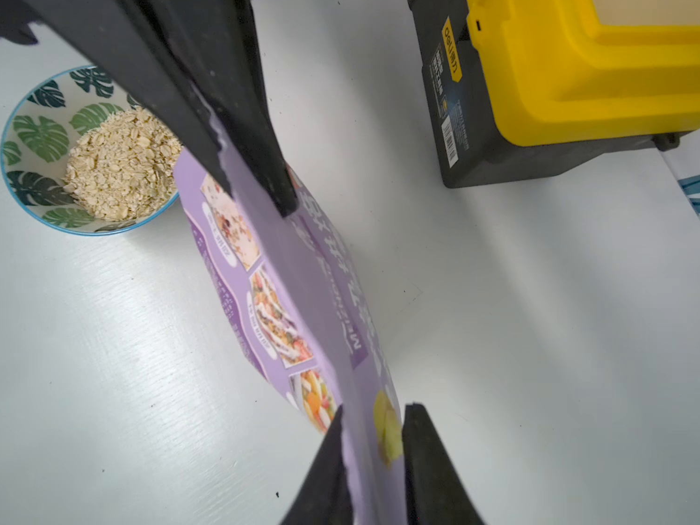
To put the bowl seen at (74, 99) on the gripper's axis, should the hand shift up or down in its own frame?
Up.
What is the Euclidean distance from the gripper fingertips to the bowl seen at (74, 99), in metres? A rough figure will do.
0.31 m.
